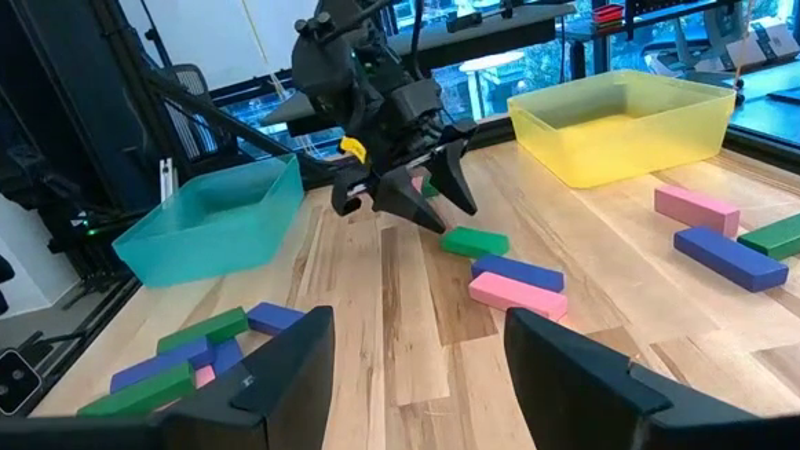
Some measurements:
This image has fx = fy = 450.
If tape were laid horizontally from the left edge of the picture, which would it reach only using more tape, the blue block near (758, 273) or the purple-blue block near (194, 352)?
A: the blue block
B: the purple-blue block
A
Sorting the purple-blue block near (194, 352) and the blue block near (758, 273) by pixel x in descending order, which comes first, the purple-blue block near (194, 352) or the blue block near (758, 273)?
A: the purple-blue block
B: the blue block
B
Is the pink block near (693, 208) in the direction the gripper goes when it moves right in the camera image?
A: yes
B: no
A
